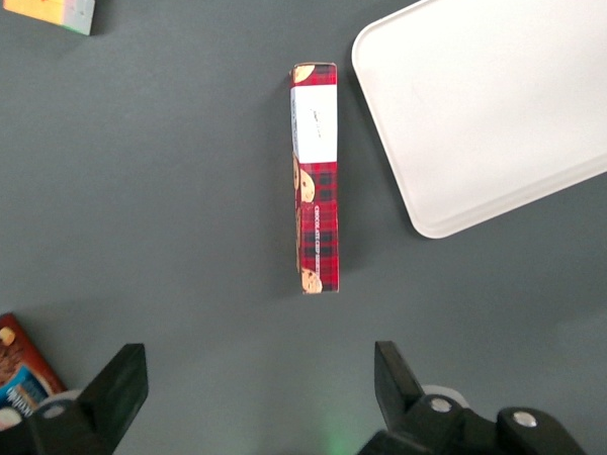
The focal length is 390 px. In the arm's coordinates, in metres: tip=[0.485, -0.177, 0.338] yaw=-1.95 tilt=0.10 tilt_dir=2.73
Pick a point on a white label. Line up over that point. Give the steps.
White label: pixel (314, 103)
Spot straight below the gripper: (275, 190)
Error right in the image ≈ 0.041 m
Error up in the image ≈ 0.099 m
Image right, in the arm's axes = (cos(yaw), sin(yaw)) = (cos(-1.95), sin(-1.95)) = (-0.370, -0.929)
Image up, in the arm's axes = (-sin(yaw), cos(yaw)) = (0.929, -0.370)
Move = error right × image right + error up × image up = 0.041 × (-0.370, -0.929) + 0.099 × (0.929, -0.370) = (0.077, -0.075) m
New position = tip + move = (0.485, -0.177) + (0.077, -0.075) = (0.562, -0.252) m
Length of the move = √(0.077² + (-0.075)²) = 0.107 m
Lined up to begin with (within 0.02 m)? 0.107 ≥ 0.02, so no
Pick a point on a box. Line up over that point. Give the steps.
Box: pixel (314, 80)
Spot straight below the gripper: (275, 190)
Error right in the image ≈ 0.040 m
Error up in the image ≈ 0.120 m
Image right, in the arm's axes = (cos(yaw), sin(yaw)) = (cos(-1.95), sin(-1.95)) = (-0.370, -0.929)
Image up, in the arm's axes = (-sin(yaw), cos(yaw)) = (0.929, -0.370)
Move = error right × image right + error up × image up = 0.040 × (-0.370, -0.929) + 0.120 × (0.929, -0.370) = (0.097, -0.082) m
New position = tip + move = (0.485, -0.177) + (0.097, -0.082) = (0.582, -0.259) m
Length of the move = √(0.097² + (-0.082)²) = 0.127 m
Lined up to begin with (within 0.02 m)? 0.127 ≥ 0.02, so no
